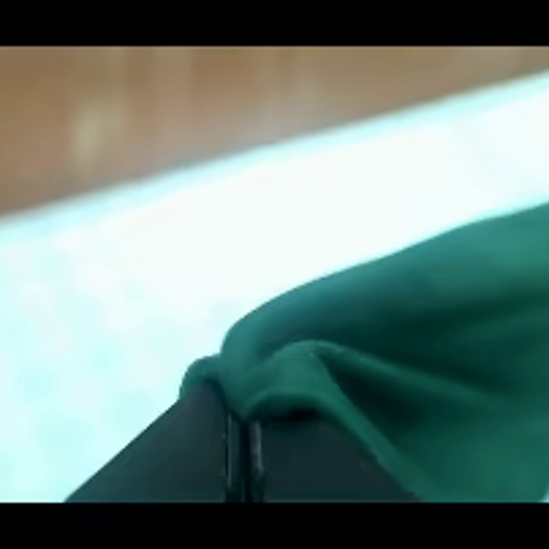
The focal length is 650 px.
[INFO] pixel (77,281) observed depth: 802 mm
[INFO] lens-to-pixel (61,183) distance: 865 mm
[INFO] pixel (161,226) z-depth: 883 mm
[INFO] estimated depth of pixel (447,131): 1134 mm
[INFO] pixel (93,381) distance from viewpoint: 720 mm
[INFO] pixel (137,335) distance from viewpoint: 769 mm
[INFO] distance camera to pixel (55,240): 834 mm
